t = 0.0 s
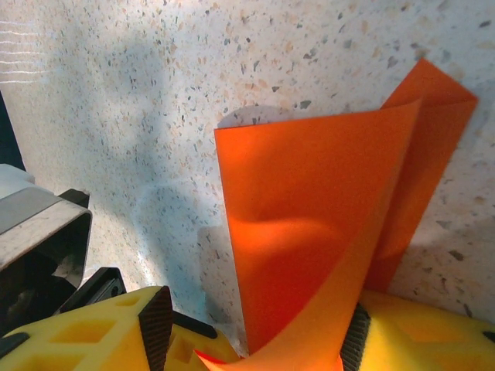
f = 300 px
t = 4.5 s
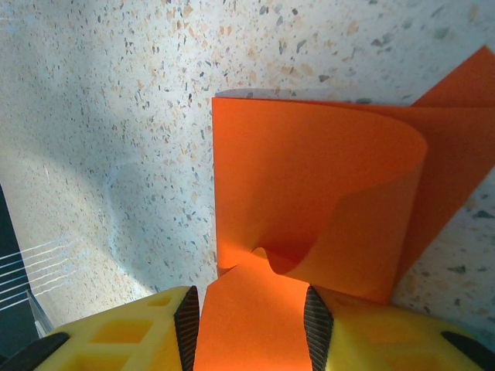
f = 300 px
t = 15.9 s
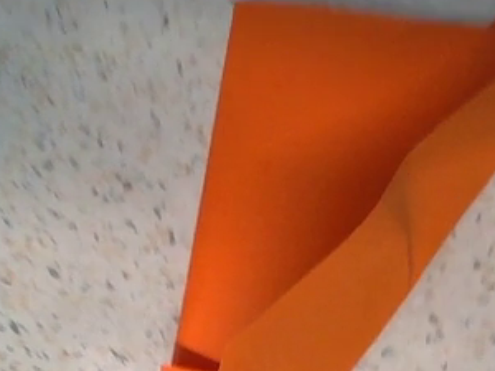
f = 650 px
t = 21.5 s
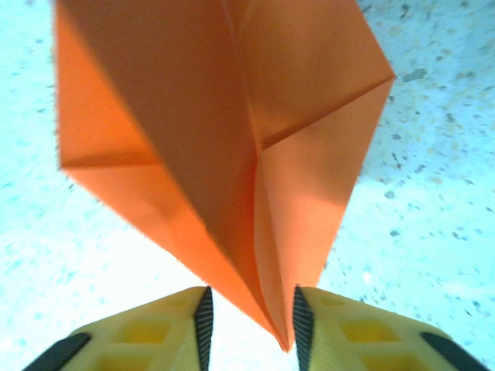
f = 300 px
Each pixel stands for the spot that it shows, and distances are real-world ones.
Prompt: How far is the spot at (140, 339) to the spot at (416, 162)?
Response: It comes to 10.9 centimeters.

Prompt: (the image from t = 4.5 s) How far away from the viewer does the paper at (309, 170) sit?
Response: Depth: 8.1 centimeters.

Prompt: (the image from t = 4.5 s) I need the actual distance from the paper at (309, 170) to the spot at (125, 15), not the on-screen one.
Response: They're about 10.8 centimeters apart.

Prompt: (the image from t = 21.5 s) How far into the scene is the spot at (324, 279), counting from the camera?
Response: The spot at (324, 279) sits about 13.7 centimeters away.

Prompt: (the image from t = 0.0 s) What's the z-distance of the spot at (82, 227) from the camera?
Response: The spot at (82, 227) sits about 11.0 centimeters away.

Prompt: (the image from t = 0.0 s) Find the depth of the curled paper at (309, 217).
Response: The curled paper at (309, 217) sits about 9.1 centimeters away.

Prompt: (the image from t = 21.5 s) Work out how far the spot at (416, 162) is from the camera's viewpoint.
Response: Somewhere near 11.3 centimeters.

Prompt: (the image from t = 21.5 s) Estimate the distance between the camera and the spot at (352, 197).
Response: 12.1 centimeters or so.

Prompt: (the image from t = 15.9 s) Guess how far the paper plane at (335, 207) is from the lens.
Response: 17.7 centimeters or so.

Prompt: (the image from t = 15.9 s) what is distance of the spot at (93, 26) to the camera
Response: That's 19.3 centimeters.

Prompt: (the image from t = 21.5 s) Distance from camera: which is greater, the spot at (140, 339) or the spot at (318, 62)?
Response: Looks like the spot at (318, 62).

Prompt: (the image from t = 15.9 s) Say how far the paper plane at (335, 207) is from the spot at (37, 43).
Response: Around 10.6 centimeters.

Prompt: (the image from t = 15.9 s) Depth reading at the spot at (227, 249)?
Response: Looks like 18.6 centimeters.

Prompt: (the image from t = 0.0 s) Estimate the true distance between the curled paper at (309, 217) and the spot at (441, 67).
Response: I get 4.9 centimeters.

